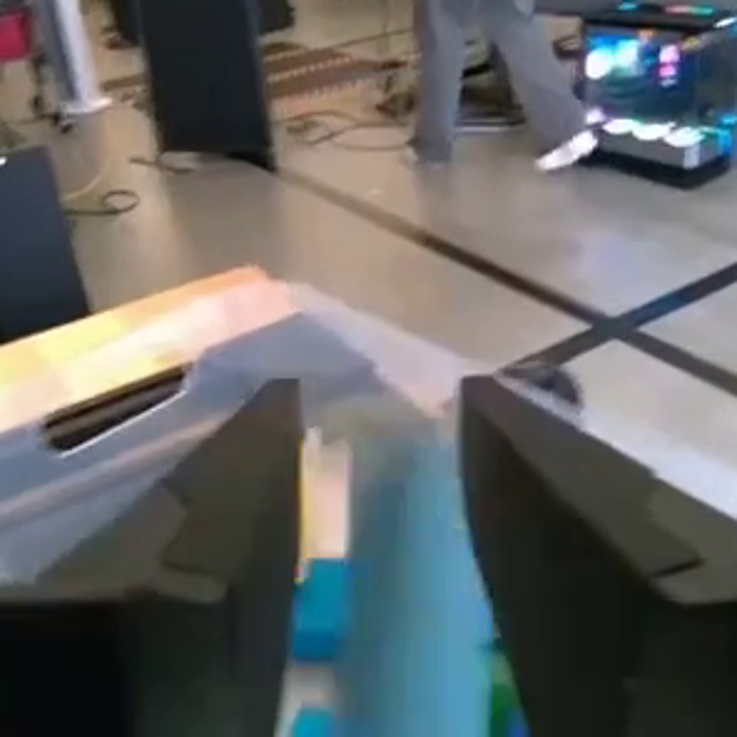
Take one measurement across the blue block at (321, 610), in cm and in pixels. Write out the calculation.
True span ≈ 3.1 cm
Opposite edges: (321, 561), (321, 661)
Span in pixels = 661 − 561 = 100 px
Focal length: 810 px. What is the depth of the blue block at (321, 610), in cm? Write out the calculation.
Depth = focal length × true span ÷ span in pixels = 810 × 3.1 ÷ 100 = 25.1 cm
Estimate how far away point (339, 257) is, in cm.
240.3
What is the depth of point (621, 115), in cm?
273.5
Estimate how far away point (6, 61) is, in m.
3.779
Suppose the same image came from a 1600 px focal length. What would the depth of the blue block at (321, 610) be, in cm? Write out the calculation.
Depth = focal length × true span ÷ span in pixels = 1600 × 3.1 ÷ 100 = 49.6 cm
